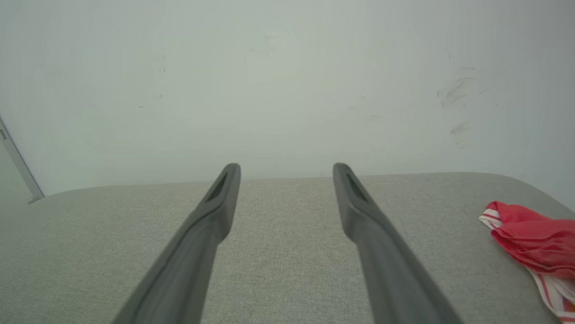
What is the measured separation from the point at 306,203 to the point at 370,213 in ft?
1.022

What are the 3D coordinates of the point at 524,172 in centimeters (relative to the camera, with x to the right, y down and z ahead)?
(62.3, 2.8, 59.9)

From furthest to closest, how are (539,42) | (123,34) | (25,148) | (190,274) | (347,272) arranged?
(25,148) > (123,34) > (539,42) > (347,272) > (190,274)

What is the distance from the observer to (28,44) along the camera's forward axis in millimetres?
624

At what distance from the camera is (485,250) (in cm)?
26.1

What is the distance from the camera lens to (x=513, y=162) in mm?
592

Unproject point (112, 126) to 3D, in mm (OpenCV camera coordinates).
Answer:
(-546, -111, 710)

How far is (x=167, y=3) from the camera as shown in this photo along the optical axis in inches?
21.24

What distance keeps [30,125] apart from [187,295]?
1120 mm

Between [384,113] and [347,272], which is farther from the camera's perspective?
[384,113]

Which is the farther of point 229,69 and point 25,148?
point 25,148

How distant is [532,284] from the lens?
0.218 meters

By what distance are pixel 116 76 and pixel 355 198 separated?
792 mm

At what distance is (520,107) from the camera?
1.752ft

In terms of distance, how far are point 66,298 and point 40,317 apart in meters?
0.028

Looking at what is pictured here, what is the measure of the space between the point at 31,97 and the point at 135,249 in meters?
0.794

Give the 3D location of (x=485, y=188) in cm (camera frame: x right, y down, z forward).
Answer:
(32.2, 4.4, 37.6)

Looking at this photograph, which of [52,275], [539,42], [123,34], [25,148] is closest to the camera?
[52,275]

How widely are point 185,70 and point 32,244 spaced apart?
0.476 meters

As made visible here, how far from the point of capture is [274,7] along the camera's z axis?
0.517m

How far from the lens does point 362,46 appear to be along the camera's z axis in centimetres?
52.9

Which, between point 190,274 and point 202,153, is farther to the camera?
point 202,153

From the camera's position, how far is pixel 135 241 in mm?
340
